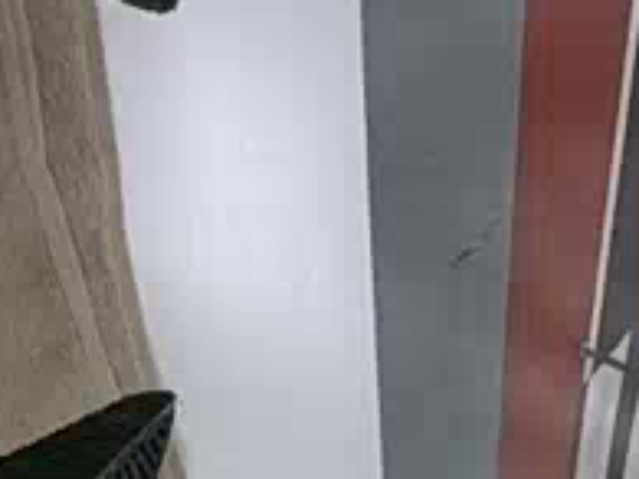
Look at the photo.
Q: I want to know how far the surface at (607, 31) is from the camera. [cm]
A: 251.0 cm
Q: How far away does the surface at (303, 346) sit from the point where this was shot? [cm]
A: 46.0 cm
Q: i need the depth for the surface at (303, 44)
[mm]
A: 376 mm
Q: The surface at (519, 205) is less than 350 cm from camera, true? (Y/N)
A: Y
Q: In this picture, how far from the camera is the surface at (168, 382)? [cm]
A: 39.3 cm
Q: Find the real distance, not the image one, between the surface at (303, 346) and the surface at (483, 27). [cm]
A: 165.1 cm
